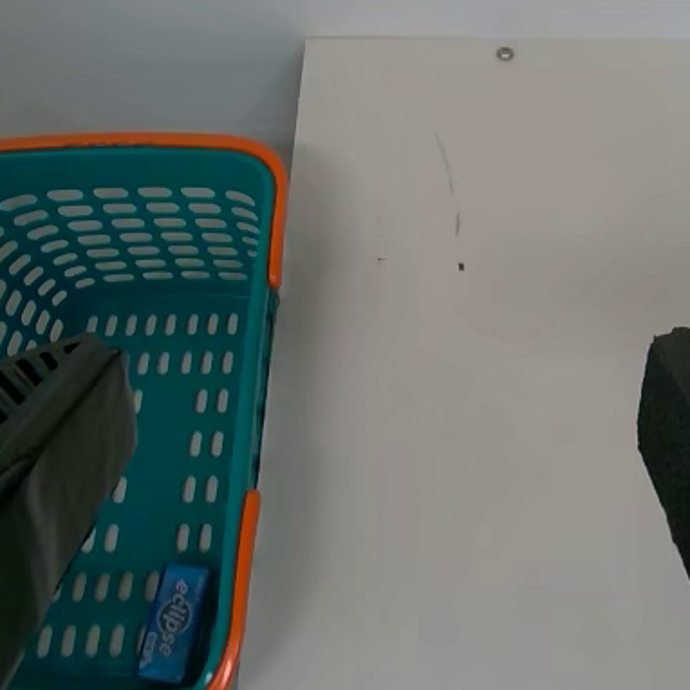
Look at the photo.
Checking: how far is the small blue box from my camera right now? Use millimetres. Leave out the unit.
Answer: 499
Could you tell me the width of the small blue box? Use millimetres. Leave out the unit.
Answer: 37
